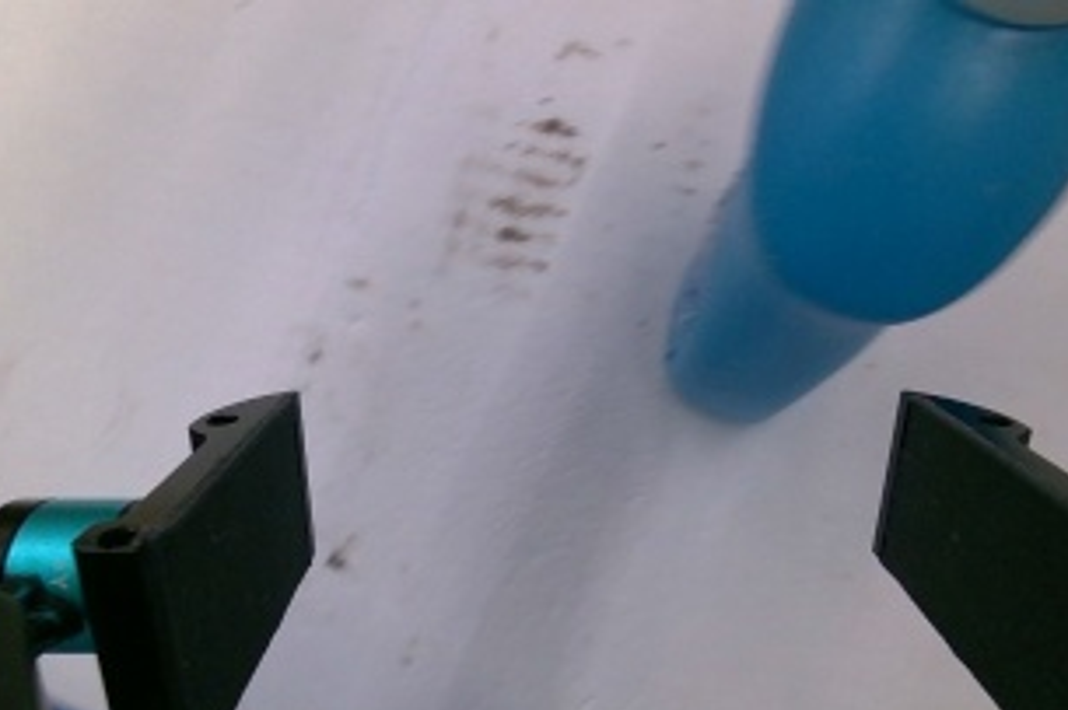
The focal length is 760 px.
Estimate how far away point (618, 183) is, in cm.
28.6
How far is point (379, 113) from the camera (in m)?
0.298
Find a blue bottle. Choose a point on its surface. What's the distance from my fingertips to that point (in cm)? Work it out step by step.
Where the fingertips would meet: pixel (593, 470), depth ≈ 11.4 cm
Blue bottle: pixel (940, 106), depth ≈ 10.7 cm
Ahead = object depth − fingertip depth = 10.7 − 11.4 = -0.7 cm
Right of the fingertips ≈ 4.9 cm
Down from the fingertips ≈ -5.2 cm
Total distance = √(ahead² + right² + down²) = √((-0.7)² + 4.9² + (-5.2)²) = 7.2 cm
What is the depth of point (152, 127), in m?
0.306
